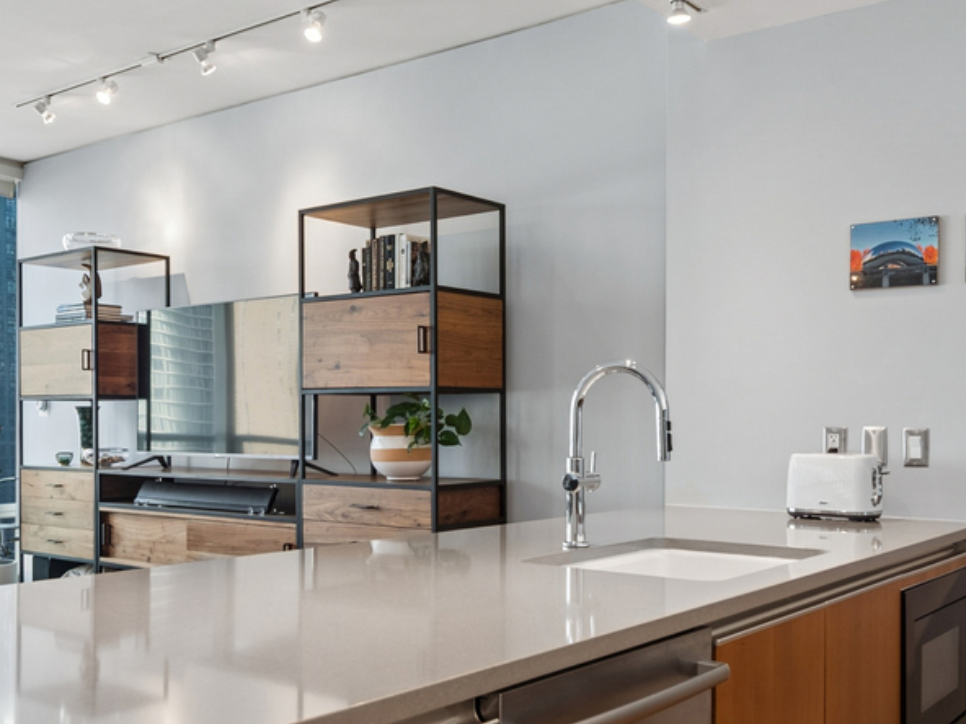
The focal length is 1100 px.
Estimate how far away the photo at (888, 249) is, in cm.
335.8
